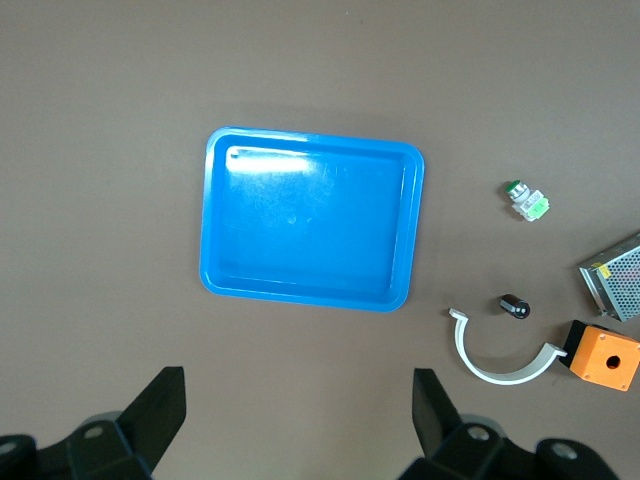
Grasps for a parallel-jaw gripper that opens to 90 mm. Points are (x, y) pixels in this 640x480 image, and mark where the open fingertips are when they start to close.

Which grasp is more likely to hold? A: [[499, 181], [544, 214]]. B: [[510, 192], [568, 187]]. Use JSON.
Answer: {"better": "A", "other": "finger_hits_object"}

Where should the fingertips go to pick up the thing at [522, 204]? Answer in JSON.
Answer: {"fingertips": [[506, 212], [536, 186]]}

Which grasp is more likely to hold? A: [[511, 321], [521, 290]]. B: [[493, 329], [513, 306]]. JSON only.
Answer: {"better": "A", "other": "finger_hits_object"}

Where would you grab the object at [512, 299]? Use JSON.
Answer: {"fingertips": [[503, 316], [521, 291]]}

